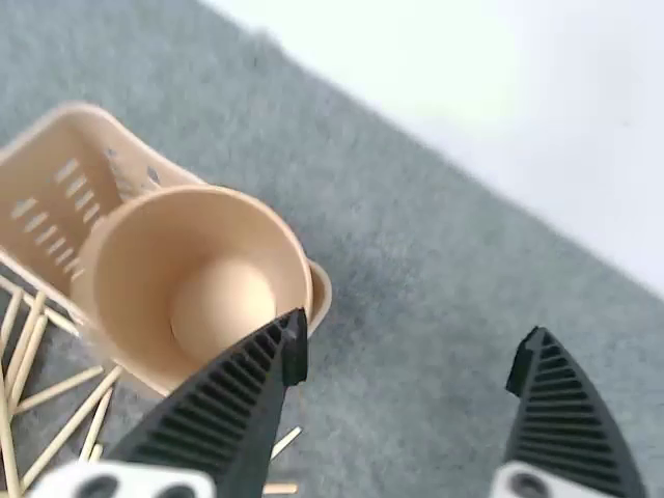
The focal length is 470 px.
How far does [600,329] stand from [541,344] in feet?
1.22

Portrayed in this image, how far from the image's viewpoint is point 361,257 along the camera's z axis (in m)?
0.40

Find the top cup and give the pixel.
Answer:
(197, 281)

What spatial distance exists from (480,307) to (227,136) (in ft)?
0.87

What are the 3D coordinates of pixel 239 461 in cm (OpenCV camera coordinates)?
(-1.6, 3.8, 8.3)

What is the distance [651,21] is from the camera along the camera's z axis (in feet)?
1.00

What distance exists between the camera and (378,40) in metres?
0.41

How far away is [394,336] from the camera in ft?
1.25

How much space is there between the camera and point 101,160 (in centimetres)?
27.3

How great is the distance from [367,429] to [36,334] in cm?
23.9

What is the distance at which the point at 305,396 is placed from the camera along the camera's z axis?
34.6cm

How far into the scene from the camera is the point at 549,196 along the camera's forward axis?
1.497ft

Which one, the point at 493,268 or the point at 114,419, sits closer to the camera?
the point at 114,419

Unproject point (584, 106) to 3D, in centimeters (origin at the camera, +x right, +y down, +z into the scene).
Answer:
(20.1, -10.8, 37.1)

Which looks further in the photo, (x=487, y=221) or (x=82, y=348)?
(x=487, y=221)

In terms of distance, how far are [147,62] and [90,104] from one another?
0.209 ft

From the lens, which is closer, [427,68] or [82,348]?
[82,348]

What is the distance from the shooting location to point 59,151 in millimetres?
250
